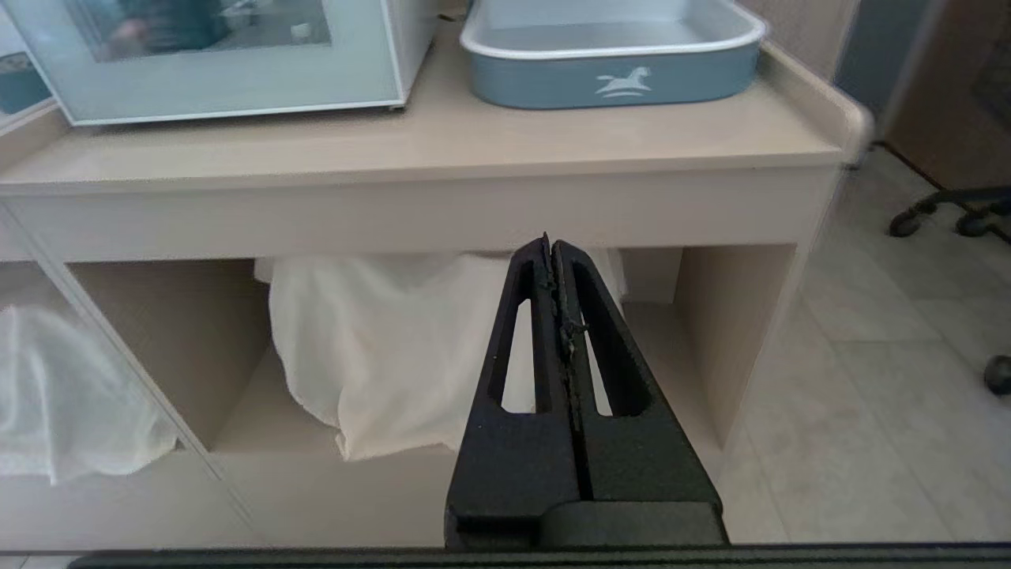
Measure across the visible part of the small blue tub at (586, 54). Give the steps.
Physical size ≈ 30.7 cm
Endpoints: (471, 54), (758, 54)
Apparent size = 758 − 471 = 287 px
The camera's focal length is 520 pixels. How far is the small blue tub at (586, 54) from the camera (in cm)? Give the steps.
Depth = focal length × physical size / apparent size = 520 × 30.7 / 287 = 55.6 cm
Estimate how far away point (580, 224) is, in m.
0.514
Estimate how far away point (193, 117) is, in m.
0.563
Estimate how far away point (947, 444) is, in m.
1.186
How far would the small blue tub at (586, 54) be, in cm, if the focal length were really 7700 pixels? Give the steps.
Depth = focal length × physical size / apparent size = 7700 × 30.7 / 287 = 823.7 cm
